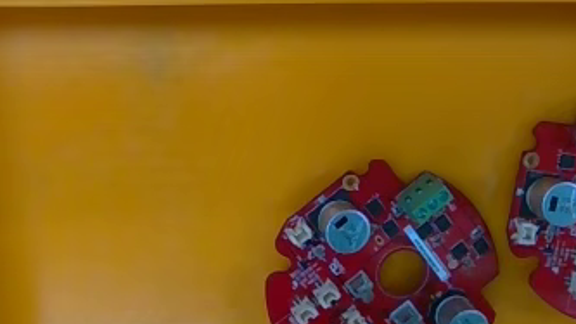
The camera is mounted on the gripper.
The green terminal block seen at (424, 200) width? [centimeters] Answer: 1.8 centimeters
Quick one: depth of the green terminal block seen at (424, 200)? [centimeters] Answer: 25.2 centimeters
